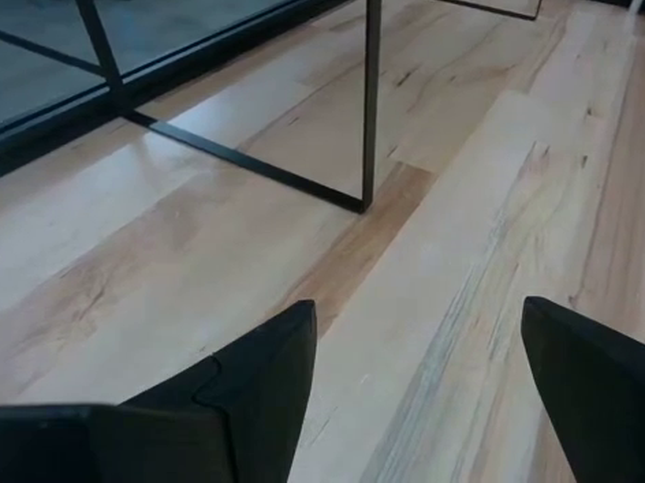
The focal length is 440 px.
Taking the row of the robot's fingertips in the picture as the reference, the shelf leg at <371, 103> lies above it.
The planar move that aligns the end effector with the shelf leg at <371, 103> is 1.4 centimeters to the left and 4.6 centimeters up.
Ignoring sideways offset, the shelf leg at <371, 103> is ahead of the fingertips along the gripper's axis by 13.2 centimeters.
